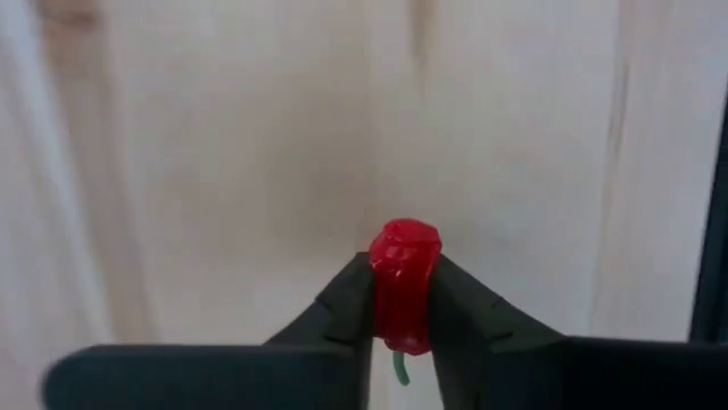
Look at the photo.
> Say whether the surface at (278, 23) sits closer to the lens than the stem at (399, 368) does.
Yes
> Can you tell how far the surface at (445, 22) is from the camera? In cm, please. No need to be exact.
11 cm
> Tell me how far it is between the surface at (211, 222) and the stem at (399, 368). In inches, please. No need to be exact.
3 in
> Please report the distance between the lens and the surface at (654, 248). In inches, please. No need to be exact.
6 in
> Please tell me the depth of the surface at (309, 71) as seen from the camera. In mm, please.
106 mm
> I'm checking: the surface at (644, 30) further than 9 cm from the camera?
Yes
